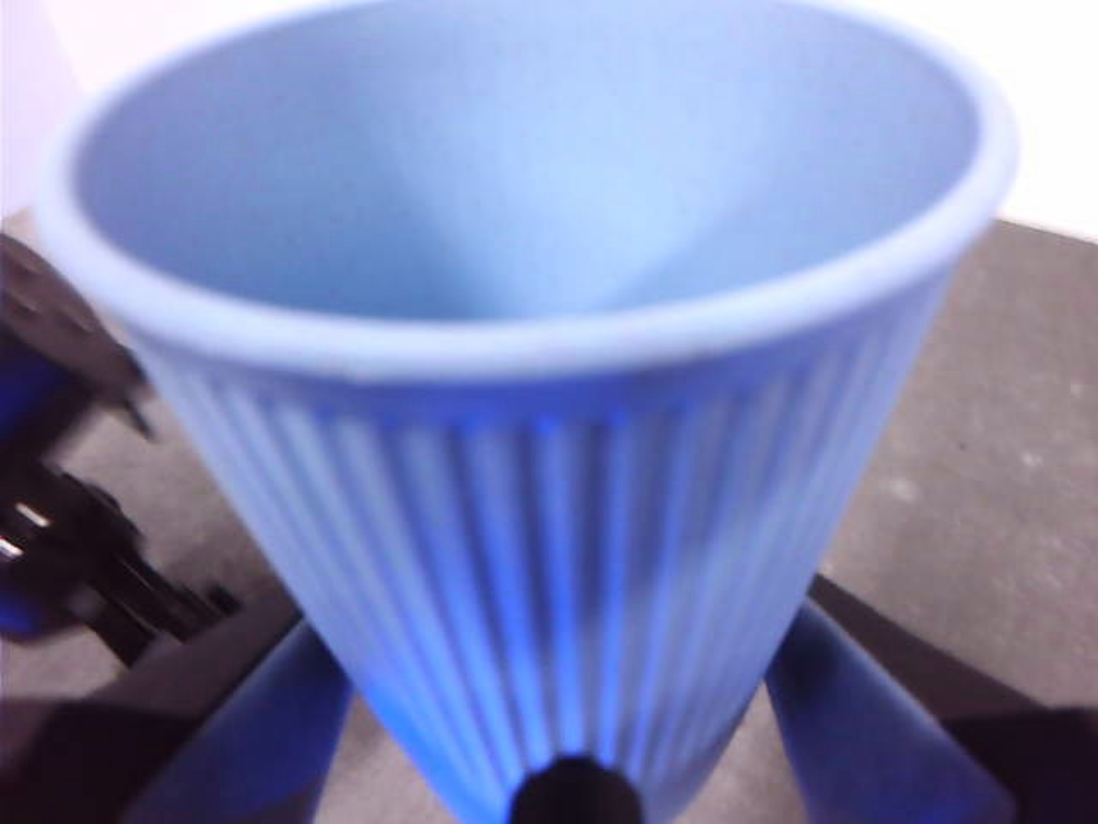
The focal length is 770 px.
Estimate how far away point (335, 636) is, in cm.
7.8
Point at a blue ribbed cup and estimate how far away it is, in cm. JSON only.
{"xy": [527, 308], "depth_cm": 11.8}
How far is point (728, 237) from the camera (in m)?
0.100
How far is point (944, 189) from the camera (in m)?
0.064
